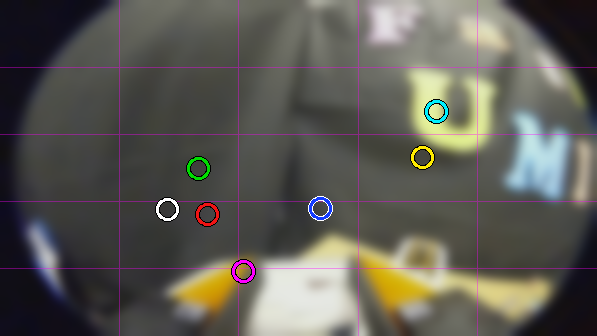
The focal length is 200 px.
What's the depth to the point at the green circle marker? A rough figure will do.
22in
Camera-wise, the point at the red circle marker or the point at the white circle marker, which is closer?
the point at the white circle marker
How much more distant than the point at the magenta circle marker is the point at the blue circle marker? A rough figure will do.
27in
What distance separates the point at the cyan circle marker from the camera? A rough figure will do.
19in
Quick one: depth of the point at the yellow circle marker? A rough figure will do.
21in
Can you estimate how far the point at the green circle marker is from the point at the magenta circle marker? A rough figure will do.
20in
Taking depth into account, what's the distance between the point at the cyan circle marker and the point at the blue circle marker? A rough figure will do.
24in
